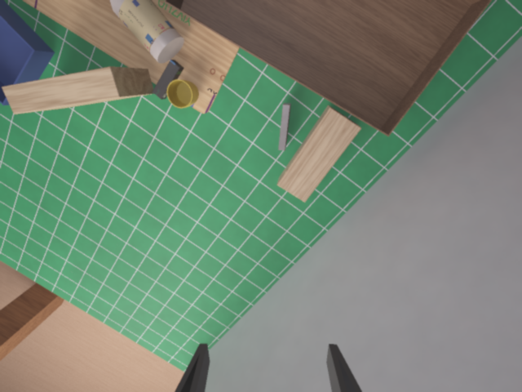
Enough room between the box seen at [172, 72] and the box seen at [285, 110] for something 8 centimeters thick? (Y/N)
Y
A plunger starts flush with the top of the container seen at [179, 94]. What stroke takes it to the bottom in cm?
3
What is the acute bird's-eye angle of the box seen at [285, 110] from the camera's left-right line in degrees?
86
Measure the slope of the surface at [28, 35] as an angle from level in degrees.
90
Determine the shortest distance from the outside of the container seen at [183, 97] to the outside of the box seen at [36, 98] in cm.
4
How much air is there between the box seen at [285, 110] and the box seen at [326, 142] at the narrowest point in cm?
2
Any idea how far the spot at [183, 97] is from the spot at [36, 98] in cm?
21
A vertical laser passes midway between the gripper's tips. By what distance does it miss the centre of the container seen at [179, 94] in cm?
20
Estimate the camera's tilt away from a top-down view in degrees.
25
